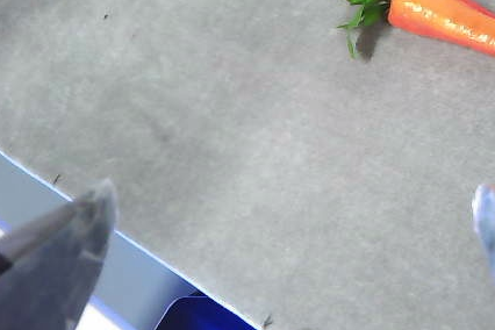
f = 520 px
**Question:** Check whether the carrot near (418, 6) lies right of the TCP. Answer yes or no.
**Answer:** Yes.

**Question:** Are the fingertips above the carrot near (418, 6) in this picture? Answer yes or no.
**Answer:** No.

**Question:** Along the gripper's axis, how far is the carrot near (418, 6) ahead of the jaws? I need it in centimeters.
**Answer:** About 25.6 cm.

